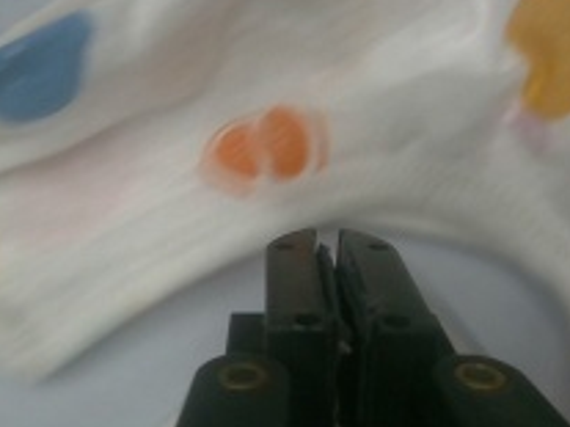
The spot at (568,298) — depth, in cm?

9.5

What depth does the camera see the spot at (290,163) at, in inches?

4.3

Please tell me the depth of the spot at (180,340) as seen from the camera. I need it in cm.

10.2

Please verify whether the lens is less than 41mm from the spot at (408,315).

No.

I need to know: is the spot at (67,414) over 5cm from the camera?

Yes.

